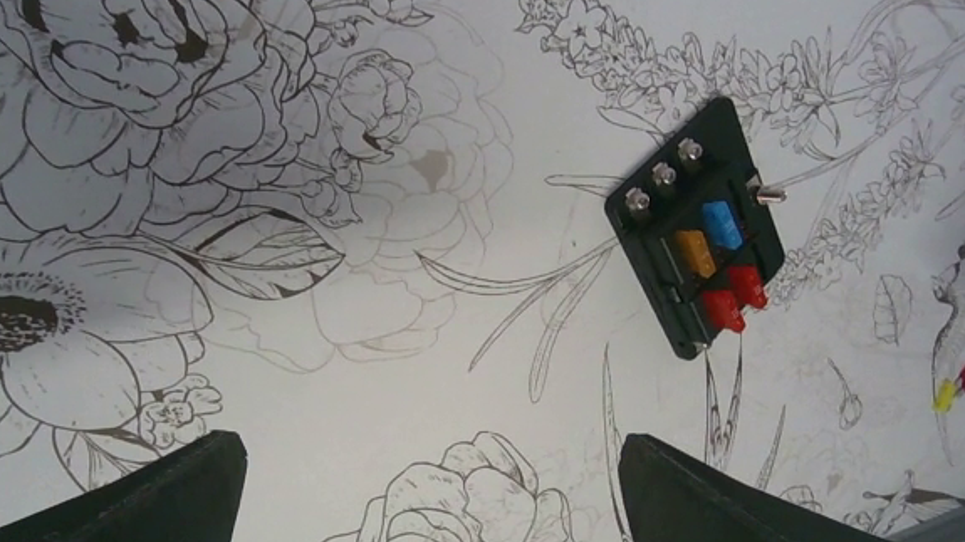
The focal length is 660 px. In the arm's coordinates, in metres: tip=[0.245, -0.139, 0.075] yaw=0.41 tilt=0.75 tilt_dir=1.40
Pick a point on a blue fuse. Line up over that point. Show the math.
Blue fuse: pixel (720, 222)
Spot straight below the gripper: (314, 368)
Error right in the image ≈ 0.146 m
Error up in the image ≈ 0.045 m
Image right, in the arm's axes = (cos(yaw), sin(yaw)) = (cos(0.41), sin(0.41)) = (0.917, 0.399)
Image up, in the arm's axes = (-sin(yaw), cos(yaw)) = (-0.399, 0.917)
Move = error right * image right + error up * image up = 0.146 * (0.917, 0.399) + 0.045 * (-0.399, 0.917) = (0.116, 0.100) m
New position = tip + move = (0.245, -0.139) + (0.116, 0.100) = (0.361, -0.039) m
Length of the move = sqrt(0.116^2 + 0.100^2) = 0.153 m
Lined up before moving (within 0.02 m)? 0.153 >= 0.02, so no
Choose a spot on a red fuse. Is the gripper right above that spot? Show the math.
Red fuse: pixel (745, 279)
Spot straight below the gripper: (314, 368)
Error right in the image ≈ 0.162 m
Error up in the image ≈ 0.022 m
Image right, in the arm's axes = (cos(yaw), sin(yaw)) = (cos(0.41), sin(0.41)) = (0.917, 0.399)
Image up, in the arm's axes = (-sin(yaw), cos(yaw)) = (-0.399, 0.917)
Move = error right * image right + error up * image up = 0.162 * (0.917, 0.399) + 0.022 * (-0.399, 0.917) = (0.140, 0.085) m
New position = tip + move = (0.245, -0.139) + (0.140, 0.085) = (0.385, -0.054) m
Length of the move = sqrt(0.140^2 + 0.085^2) = 0.164 m
Lined up (within 0.02 m)? 0.164 >= 0.02, so no
